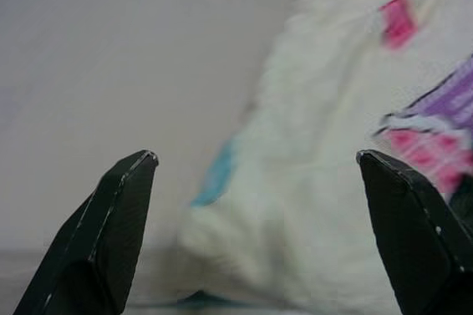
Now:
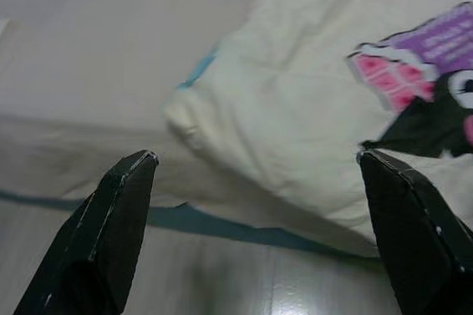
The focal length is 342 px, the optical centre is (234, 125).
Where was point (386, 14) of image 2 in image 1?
[401, 75]
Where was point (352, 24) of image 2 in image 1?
[369, 93]
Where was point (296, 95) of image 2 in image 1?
[331, 195]
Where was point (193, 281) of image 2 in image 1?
out of view
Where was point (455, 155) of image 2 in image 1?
out of view
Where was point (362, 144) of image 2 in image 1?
hidden
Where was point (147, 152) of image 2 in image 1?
on the gripper
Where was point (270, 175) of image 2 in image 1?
[324, 306]
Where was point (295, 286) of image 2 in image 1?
out of view
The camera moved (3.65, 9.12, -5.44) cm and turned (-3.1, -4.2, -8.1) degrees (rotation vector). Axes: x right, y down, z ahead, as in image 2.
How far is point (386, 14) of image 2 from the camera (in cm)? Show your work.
Same point in image 1: (401, 75)
Lens distortion: small
Without the rotation = (401, 75) rotated by (3.1, 4.2, 8.1) degrees = (442, 81)
Parallax in y = 81 - 14 = 67 px
Pixels from centre = 81 - 125 = -44 px
Depth = (focal length × move down - pixels from centre × move ahead) / parallax = (342 × 9.12 - (-44) × (-5.44)) / 67 = (3119.04 - 239.36) / 67 = 2879.68 / 67 = 43.0 cm
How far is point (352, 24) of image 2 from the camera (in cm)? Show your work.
Same point in image 1: (369, 93)
Lens distortion: small
Without the rotation = (369, 93) rotated by (3.1, 4.2, 8.1) degrees = (404, 95)
Parallax in y = 95 - 24 = 71 px
Pixels from centre = 95 - 125 = -30 px
Depth = (focal length × move down - pixels from centre × move ahead) / parallax = (342 × 9.12 - (-30) × (-5.44)) / 71 = (3119.04 - 163.2) / 71 = 2955.84 / 71 = 41.6 cm
